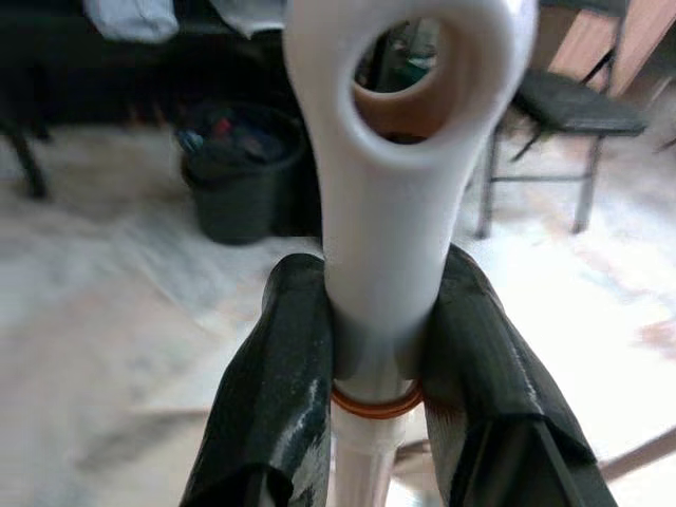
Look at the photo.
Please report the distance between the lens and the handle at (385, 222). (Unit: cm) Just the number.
6.3
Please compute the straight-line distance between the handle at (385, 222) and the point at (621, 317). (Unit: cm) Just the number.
134.4
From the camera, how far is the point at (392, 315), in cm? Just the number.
7.2
